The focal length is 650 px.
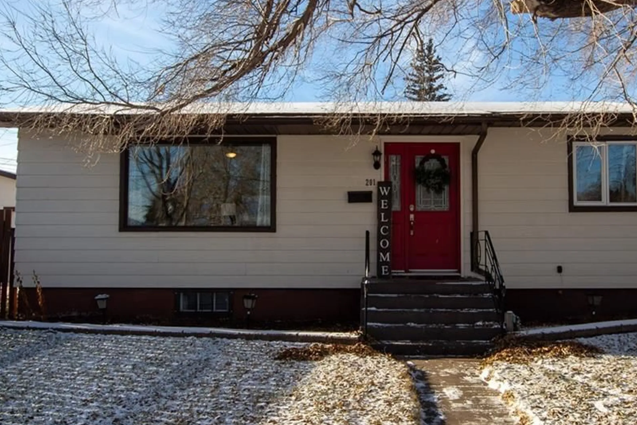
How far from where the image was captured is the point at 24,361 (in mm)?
6847

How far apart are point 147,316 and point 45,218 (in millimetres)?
2137

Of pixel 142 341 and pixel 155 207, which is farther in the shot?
pixel 155 207

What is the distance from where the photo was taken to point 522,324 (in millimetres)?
9444

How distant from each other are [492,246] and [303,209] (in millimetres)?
2872

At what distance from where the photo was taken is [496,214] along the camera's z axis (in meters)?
9.79

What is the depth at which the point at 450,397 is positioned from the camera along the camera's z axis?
5567mm

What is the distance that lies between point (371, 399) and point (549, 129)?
19.8 feet

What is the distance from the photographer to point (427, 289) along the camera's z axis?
861cm

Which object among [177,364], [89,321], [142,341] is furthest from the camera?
[89,321]

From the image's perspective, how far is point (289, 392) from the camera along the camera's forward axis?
550 cm

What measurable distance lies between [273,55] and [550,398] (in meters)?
5.25

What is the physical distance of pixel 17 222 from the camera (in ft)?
32.5

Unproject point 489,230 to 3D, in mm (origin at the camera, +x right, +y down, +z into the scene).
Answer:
(2592, 279, 9770)

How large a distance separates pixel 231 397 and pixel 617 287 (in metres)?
6.76

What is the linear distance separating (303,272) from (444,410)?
16.1 feet

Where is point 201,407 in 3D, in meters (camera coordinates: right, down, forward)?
(-0.89, 1.49, 5.05)

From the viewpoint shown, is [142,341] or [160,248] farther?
[160,248]

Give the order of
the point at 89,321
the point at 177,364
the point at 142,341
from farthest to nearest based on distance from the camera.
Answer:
the point at 89,321 → the point at 142,341 → the point at 177,364

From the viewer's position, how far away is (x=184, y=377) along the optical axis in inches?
243

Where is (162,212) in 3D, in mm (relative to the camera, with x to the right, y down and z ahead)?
(-2354, 4, 10067)

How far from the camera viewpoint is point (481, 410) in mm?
5136
